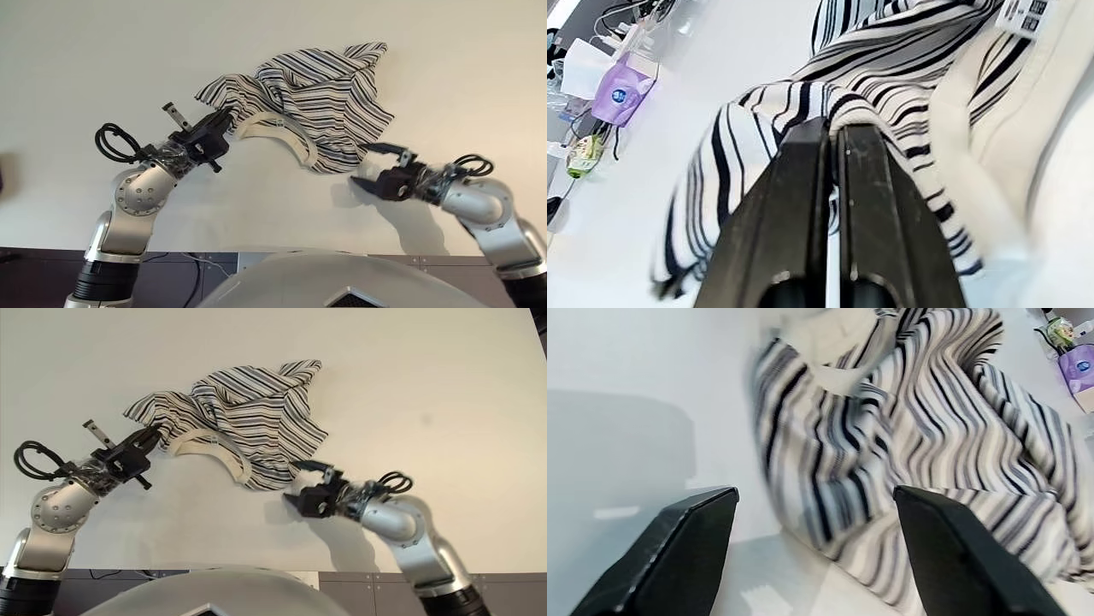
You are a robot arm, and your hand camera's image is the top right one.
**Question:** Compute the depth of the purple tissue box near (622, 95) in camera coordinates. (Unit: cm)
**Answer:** 65.0 centimeters

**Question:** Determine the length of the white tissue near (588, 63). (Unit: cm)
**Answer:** 10.8 centimeters

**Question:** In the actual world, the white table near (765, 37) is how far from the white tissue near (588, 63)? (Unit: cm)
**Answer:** 49.5 centimeters

